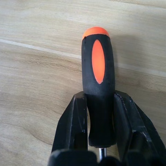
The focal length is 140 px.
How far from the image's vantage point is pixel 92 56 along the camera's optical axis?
93 millimetres

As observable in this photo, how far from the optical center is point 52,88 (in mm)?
122

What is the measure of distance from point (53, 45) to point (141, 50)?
0.084 m

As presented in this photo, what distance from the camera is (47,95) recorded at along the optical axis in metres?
0.121

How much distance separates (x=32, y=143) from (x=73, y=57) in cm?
8.2

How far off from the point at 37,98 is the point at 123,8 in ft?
0.413

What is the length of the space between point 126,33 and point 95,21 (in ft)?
0.113

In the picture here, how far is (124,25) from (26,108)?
121 mm

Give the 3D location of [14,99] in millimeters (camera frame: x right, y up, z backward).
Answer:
(-62, -15, -123)

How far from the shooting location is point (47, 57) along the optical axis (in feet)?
0.439

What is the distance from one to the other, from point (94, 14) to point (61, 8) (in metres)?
0.039

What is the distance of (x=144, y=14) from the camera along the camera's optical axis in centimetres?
13.5

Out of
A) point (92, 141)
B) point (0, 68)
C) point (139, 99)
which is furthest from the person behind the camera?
point (0, 68)

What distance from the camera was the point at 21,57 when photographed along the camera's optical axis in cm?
13.9

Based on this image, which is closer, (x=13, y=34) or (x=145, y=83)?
(x=145, y=83)

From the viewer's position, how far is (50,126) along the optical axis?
0.365 ft

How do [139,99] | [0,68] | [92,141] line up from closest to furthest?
1. [92,141]
2. [139,99]
3. [0,68]

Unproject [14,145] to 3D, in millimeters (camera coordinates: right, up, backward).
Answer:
(-55, -50, -110)

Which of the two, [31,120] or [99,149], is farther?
[31,120]

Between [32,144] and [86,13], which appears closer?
[32,144]

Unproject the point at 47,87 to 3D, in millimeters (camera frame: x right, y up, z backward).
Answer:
(-31, -4, -123)

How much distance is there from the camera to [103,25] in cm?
13.8

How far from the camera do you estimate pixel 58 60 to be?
131mm
